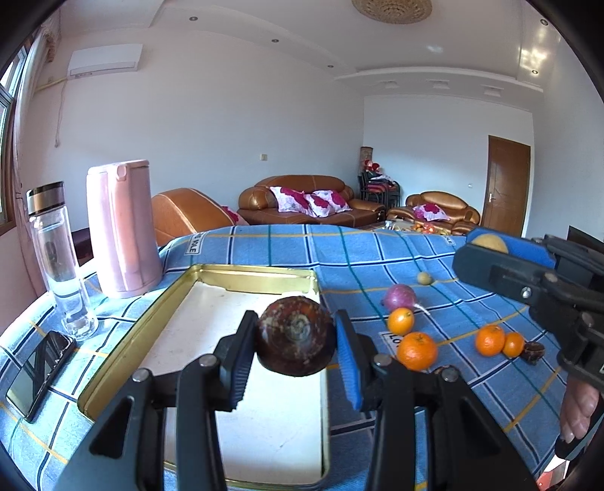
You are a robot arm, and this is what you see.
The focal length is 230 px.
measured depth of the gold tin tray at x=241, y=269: 34.7 cm
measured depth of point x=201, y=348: 23.8 cm
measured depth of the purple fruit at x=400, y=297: 29.2 cm
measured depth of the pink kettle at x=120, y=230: 24.9 cm
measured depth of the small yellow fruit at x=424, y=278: 40.3 cm
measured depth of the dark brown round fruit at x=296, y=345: 10.0 cm
